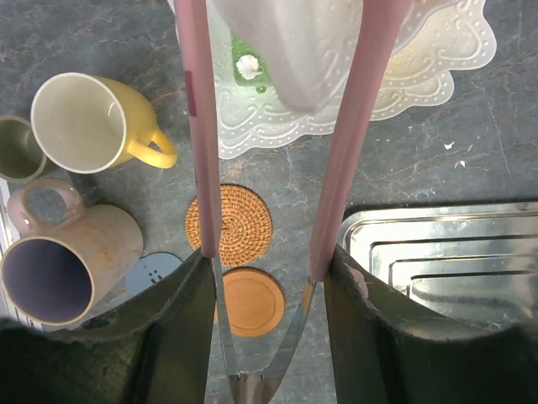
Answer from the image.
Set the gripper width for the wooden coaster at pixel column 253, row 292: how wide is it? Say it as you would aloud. three inches
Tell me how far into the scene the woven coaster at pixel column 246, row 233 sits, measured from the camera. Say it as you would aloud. sixteen inches
